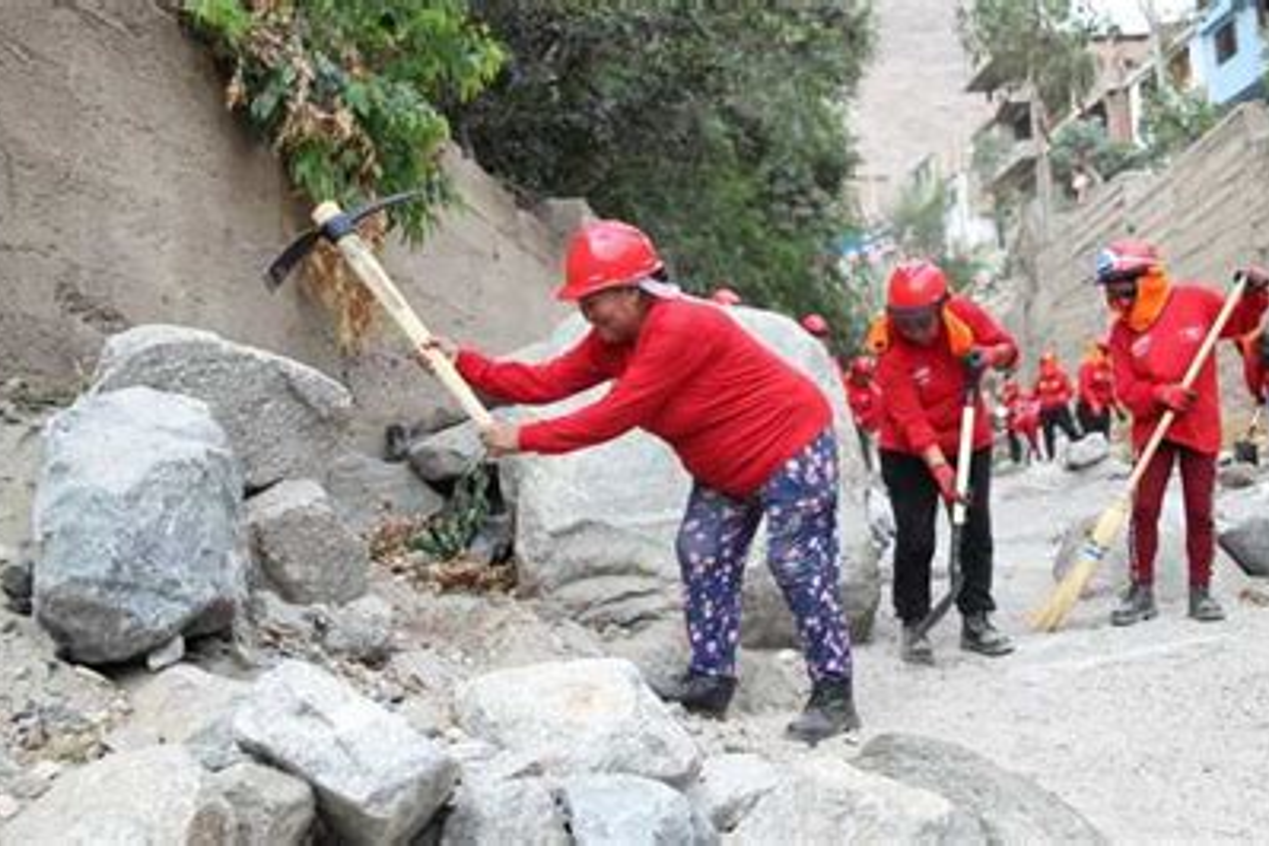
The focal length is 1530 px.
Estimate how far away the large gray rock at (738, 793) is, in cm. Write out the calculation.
Endpoints: (773, 761), (712, 824)
Actual span ≈ 17.9 cm
Span in the image = √((773 − 712)² + (824 − 761)²) = 88 px
Distance from the camera = focal length × actual span ÷ span in the image = 1530 × 17.9 ÷ 88 = 311.2 cm
